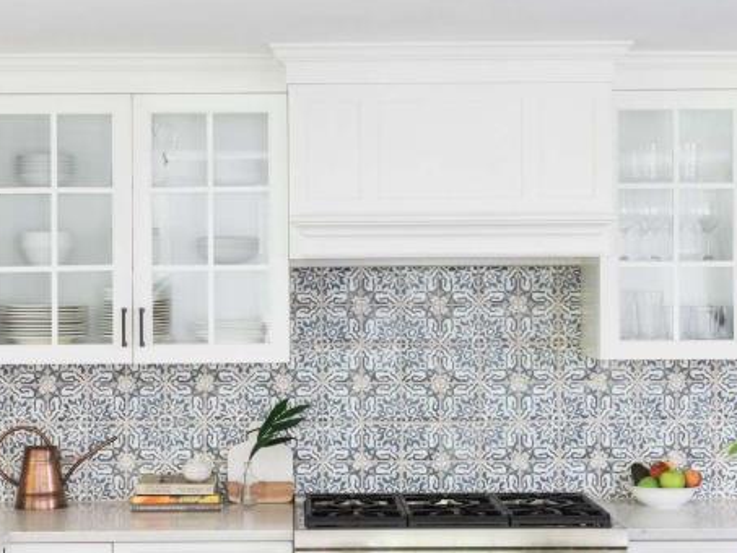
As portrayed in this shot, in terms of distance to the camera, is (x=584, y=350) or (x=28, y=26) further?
(x=584, y=350)

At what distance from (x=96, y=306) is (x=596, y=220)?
5.23ft

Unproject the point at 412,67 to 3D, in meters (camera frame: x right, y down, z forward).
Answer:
(0.13, -0.64, 4.19)

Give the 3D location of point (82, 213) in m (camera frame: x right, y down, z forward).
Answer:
(-0.91, -0.20, 4.37)

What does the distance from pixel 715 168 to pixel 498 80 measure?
77 centimetres

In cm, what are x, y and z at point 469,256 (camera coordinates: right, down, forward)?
(31, -6, 423)

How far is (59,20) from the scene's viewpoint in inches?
150

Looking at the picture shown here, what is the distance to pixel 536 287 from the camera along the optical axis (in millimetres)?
4664

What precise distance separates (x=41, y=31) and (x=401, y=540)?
181 centimetres

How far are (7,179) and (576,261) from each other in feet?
6.13

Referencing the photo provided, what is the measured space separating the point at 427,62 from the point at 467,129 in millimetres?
239

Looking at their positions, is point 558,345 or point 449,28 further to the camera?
point 558,345

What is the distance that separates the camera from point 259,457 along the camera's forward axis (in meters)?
4.63

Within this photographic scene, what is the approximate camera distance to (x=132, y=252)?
4.34 m

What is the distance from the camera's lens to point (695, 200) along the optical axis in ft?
14.3

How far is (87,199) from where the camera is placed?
437 centimetres

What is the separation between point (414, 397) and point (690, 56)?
4.76 feet

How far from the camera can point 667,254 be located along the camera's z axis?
14.2ft

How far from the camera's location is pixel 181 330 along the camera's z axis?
4355 millimetres

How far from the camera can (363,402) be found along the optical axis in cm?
467
